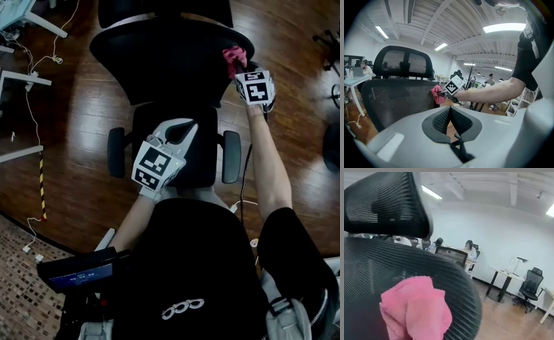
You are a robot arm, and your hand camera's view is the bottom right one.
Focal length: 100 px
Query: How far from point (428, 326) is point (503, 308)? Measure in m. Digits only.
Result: 2.680
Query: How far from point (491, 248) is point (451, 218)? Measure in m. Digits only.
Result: 1.782
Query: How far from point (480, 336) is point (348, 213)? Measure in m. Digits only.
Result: 1.725
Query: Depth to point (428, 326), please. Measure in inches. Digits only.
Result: 2.9
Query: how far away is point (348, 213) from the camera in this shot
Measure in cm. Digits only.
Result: 20.0
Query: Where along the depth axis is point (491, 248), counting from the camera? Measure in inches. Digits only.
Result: 130.9
